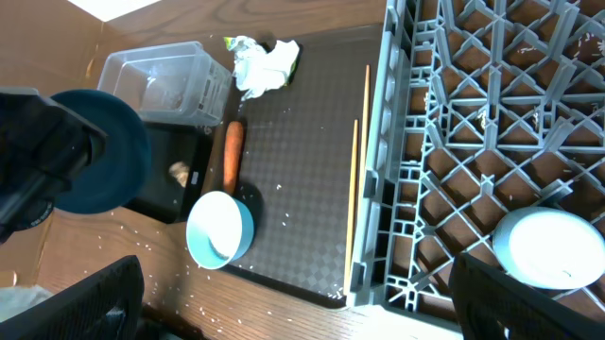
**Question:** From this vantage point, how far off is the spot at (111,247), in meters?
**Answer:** Looks like 0.694 meters.

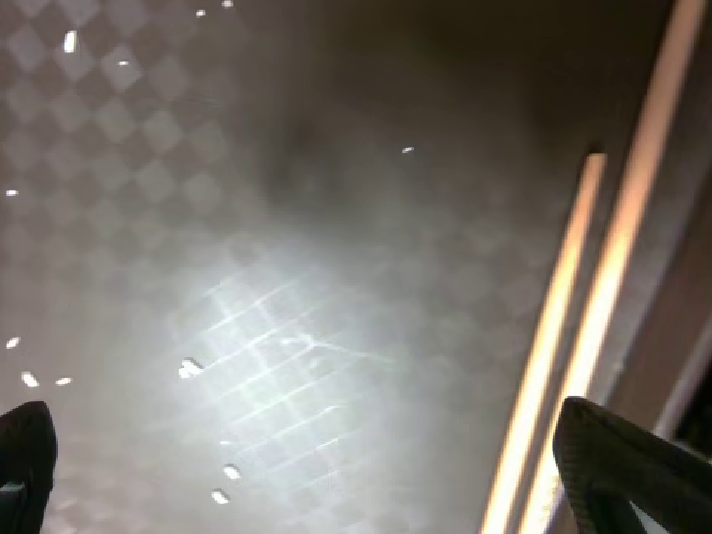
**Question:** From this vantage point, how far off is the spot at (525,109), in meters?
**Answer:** Looks like 0.153 meters.

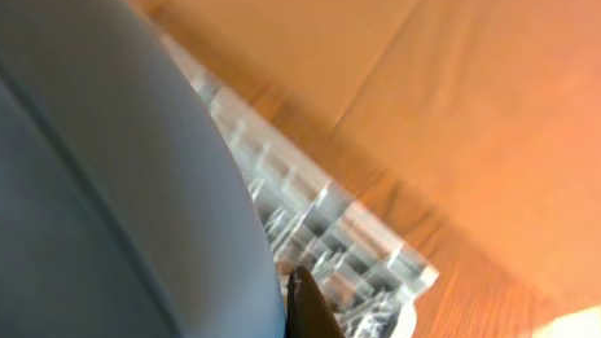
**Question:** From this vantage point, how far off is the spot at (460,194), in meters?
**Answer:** Looks like 0.587 meters.

